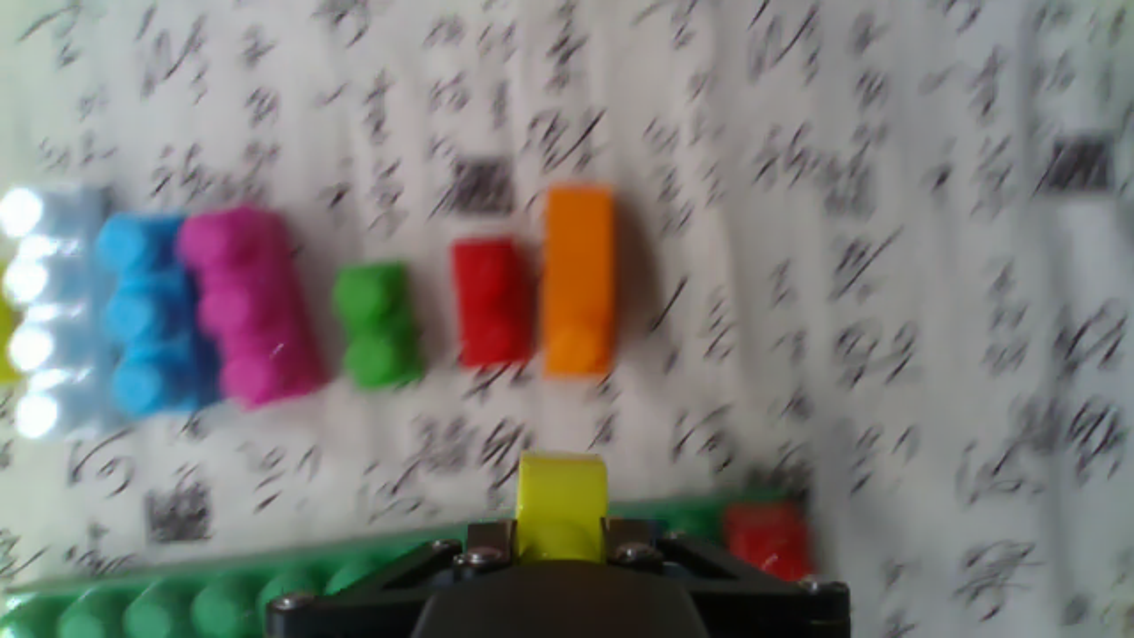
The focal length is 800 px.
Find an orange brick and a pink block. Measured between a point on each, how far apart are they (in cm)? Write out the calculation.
Orange brick: at (576, 312), depth ≈ 36.7 cm
Pink block: at (234, 248), depth ≈ 35.2 cm
Gap in the image plane ≈ 15.3 cm
Depth gap = 36.7 − 35.2 = 1.5 cm
Straight-line distance = √(gap in the image plane² + depth gap²) = √(15.3² + 1.5²) = 15.4 cm
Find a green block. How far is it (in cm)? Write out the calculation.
Location: (372, 286)
Edges: (367, 266), (387, 385)
Apparent size = √((387 − 367)² + (385 − 266)²) = 121 px
True size ≈ 5.6 cm
Depth = focal length × true size / apparent size = 800 × 5.6 / 121 = 37.0 cm
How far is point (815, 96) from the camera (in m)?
0.403
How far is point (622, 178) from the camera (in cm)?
40.5
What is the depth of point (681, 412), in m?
0.409
